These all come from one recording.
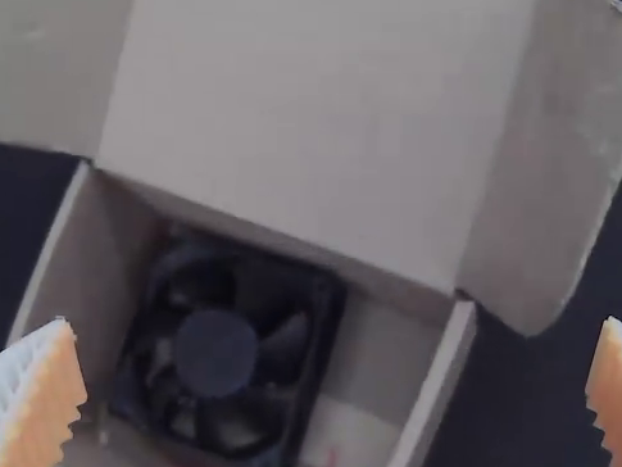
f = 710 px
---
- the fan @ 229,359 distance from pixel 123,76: 13 cm
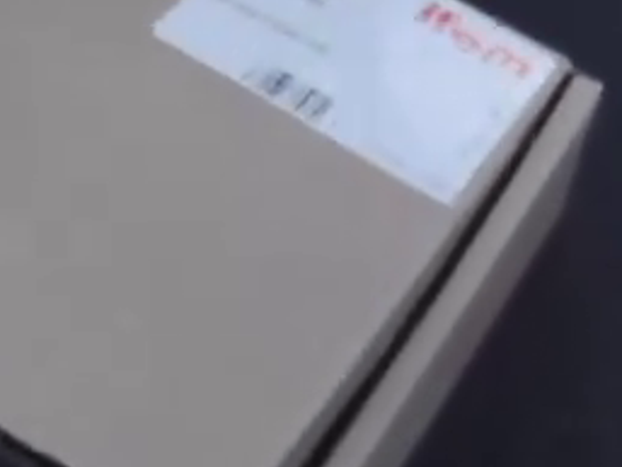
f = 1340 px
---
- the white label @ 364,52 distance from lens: 27 cm
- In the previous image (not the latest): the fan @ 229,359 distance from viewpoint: 32 cm
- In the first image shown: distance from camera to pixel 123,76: 28 cm
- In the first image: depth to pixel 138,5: 27 cm
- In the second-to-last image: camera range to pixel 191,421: 32 cm
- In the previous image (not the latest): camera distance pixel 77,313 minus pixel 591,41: 14 cm
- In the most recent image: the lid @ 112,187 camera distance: 26 cm
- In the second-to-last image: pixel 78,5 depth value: 26 cm
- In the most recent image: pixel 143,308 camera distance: 25 cm
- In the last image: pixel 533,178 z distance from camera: 27 cm
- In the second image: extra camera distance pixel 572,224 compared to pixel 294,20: 8 cm
